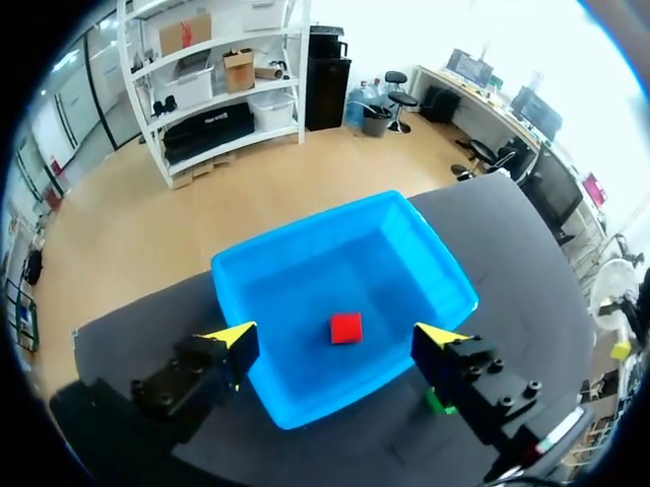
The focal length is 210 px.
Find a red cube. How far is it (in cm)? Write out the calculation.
Position in the image: (346, 329)
Endpoints: (329, 328), (362, 328)
Size in the image = 362 − 329 = 33 px
Real size ≈ 3.2 cm
Depth = focal length × real size / size in the image = 210 × 3.2 / 33 = 20.4 cm
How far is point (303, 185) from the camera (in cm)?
131.4
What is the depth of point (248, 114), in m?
1.272
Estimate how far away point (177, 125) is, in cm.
107.4
